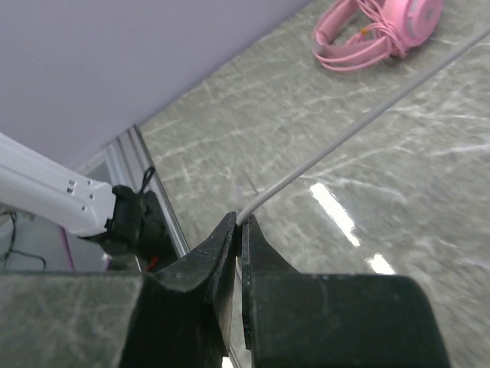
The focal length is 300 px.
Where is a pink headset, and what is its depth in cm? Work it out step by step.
Location: (403, 23)
Opposite edges: (313, 35), (429, 35)
Size in the image = 429 - 313 = 116 px
True size ≈ 19.1 cm
Distance = focal length * true size / size in the image = 300 * 19.1 / 116 = 49.4 cm
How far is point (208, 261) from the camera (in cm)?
8.7
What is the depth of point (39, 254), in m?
0.621
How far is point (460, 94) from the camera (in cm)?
44.9
